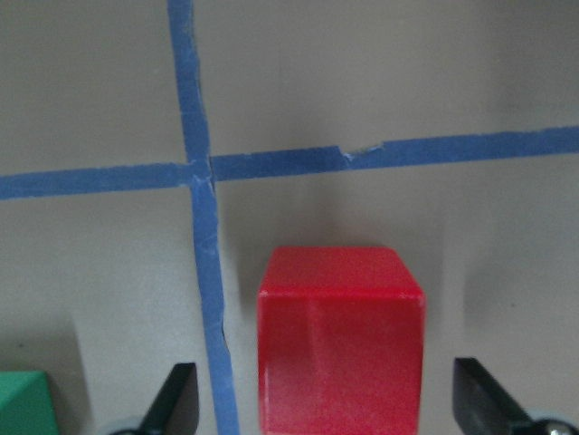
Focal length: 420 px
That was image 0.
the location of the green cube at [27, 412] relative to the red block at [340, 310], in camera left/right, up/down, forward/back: 124 mm to the left, 54 mm down and 50 mm forward
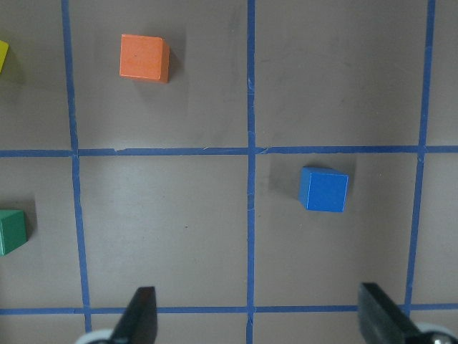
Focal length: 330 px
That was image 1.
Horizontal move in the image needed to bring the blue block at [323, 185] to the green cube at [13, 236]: left.
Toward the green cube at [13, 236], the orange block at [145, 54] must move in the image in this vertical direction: down.
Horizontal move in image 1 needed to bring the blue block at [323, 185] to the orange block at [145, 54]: left.
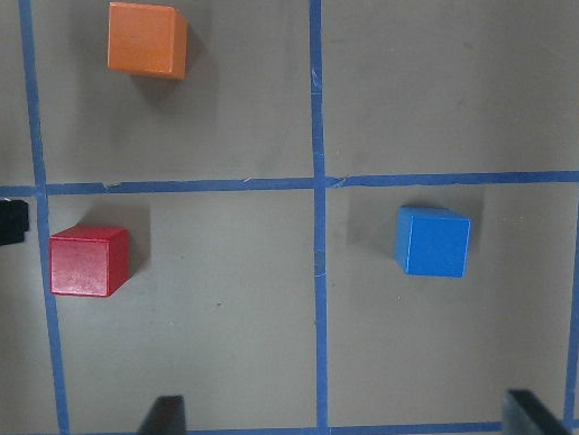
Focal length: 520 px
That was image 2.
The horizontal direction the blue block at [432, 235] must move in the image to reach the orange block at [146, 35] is left.
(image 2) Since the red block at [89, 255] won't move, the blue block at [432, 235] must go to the left in the image to meet it.
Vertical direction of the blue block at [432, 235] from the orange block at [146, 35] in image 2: down
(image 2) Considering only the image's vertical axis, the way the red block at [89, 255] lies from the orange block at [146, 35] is down.
